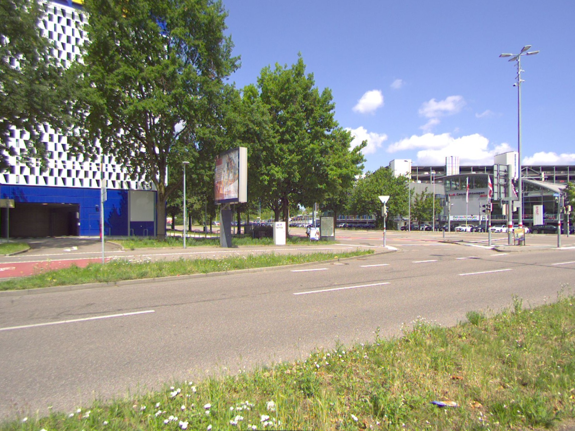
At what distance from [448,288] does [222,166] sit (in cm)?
1506

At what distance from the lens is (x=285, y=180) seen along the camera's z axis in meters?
32.4

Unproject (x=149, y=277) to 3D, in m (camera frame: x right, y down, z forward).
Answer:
(-3.80, 1.64, 9.60)

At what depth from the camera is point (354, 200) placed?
73838 mm

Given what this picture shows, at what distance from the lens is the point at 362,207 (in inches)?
3097

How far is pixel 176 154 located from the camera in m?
22.6

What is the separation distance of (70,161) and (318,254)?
28.8m

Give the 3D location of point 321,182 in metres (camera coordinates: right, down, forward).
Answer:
(2.86, -2.66, 30.28)

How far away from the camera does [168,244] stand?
1917 centimetres

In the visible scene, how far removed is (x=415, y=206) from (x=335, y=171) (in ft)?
134

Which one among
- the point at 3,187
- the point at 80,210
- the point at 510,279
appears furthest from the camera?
the point at 80,210

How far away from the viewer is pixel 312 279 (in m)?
9.57

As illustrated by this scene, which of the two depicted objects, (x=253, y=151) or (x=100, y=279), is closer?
(x=100, y=279)

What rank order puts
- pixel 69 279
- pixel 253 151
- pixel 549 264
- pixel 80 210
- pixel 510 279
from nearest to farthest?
pixel 69 279
pixel 510 279
pixel 549 264
pixel 253 151
pixel 80 210

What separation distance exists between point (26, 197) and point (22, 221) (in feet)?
29.0

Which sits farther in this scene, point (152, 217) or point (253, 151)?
point (152, 217)

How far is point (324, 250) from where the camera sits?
1694 centimetres

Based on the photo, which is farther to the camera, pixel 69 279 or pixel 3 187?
pixel 3 187

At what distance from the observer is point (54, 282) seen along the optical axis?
843 cm

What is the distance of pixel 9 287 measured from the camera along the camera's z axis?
7.91m

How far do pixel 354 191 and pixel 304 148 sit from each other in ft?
150

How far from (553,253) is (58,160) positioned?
3763 cm

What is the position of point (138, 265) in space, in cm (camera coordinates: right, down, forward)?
(-466, 151, 1088)
